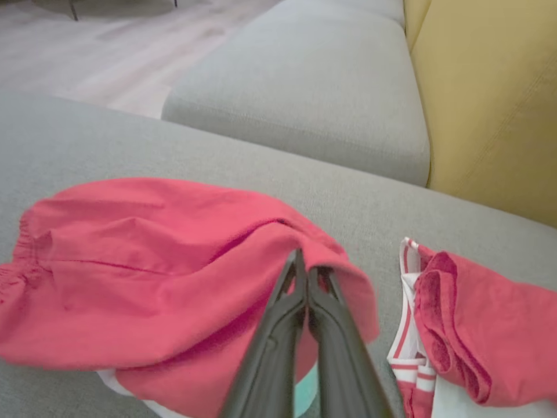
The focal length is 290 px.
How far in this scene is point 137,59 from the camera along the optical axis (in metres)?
1.419

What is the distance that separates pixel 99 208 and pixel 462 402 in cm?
30.7

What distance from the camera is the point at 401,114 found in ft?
1.979

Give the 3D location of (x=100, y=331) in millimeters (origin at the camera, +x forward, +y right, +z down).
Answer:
(176, -104, 72)

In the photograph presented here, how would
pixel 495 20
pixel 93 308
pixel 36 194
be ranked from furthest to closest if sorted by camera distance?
1. pixel 495 20
2. pixel 36 194
3. pixel 93 308

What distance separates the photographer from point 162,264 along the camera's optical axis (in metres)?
0.206

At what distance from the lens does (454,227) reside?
1.136 feet

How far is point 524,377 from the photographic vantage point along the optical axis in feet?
0.604

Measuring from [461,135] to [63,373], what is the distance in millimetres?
608

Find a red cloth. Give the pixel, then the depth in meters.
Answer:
(523, 343), 0.205 meters

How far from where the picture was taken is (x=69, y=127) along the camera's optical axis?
15.76 inches

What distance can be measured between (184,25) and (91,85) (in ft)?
2.954

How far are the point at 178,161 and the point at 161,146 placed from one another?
0.143ft

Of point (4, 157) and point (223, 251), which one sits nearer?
point (223, 251)

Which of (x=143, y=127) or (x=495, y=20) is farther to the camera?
(x=495, y=20)

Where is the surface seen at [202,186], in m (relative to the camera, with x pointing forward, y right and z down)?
(0.236, -0.060, -0.017)

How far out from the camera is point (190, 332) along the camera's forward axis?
143mm

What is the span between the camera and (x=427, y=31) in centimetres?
94.3
